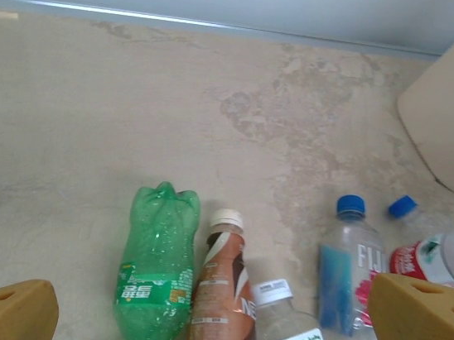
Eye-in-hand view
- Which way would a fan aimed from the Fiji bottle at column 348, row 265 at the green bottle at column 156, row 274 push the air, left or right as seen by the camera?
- Left
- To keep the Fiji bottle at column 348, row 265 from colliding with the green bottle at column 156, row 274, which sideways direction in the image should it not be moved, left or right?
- Left
